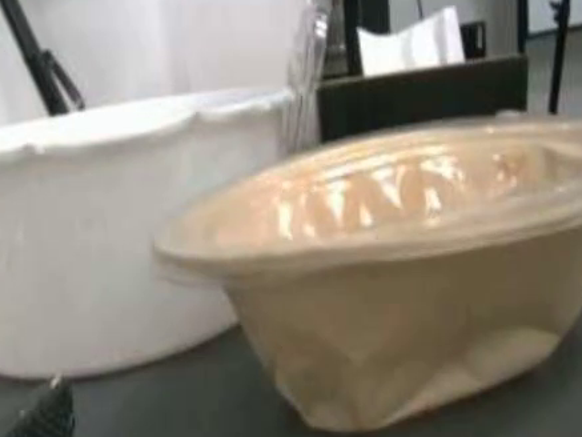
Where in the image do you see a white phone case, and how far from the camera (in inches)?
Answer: Not in the image.
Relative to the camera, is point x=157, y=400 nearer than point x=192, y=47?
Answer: Yes.
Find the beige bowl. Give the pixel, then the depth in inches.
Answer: x=404, y=247, 7.3 in
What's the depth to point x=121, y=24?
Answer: About 32.0 in.
